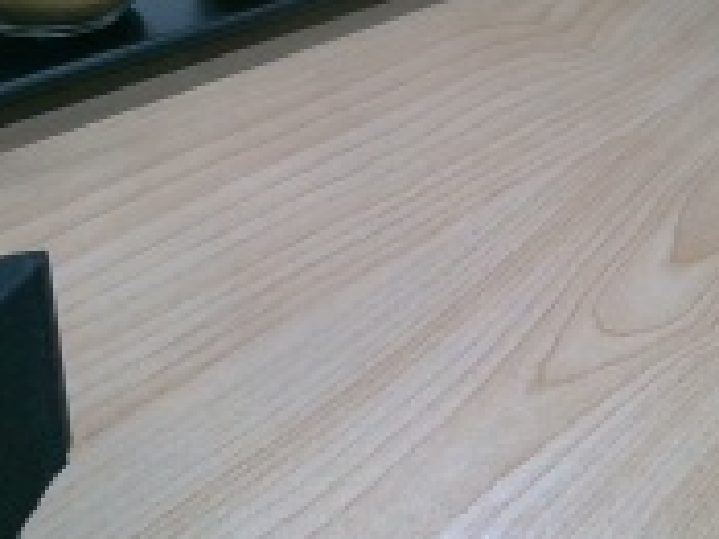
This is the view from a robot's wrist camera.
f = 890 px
Of pixel 55,195 and pixel 704,475, the lower depth value goes to pixel 704,475.
Pixel 659,491 and pixel 663,220 differ in depth, and the closer of them is pixel 659,491.
The depth at pixel 663,133 is 32 cm.
Depth-wise, pixel 310,141 exceeds pixel 449,536 by 11 cm.
The 3D distance between pixel 663,220 and pixel 659,491 comes to 11 cm.
As the crow flies, pixel 663,133 to pixel 704,475 is 16 cm.
